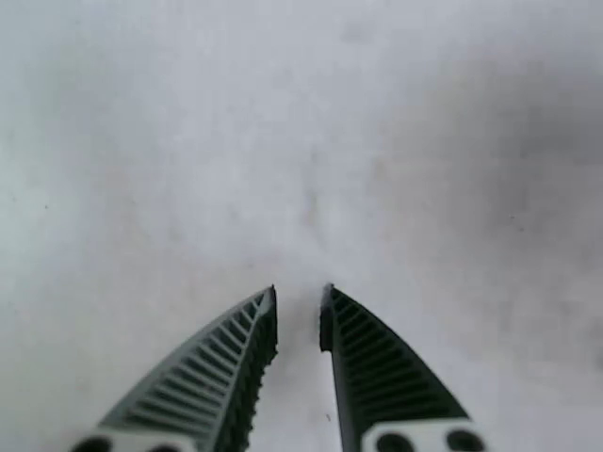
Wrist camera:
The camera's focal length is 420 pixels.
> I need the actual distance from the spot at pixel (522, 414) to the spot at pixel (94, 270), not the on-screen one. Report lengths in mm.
Roughly 142mm.
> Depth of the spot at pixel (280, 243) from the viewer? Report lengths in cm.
Roughly 13.5cm from the viewpoint.
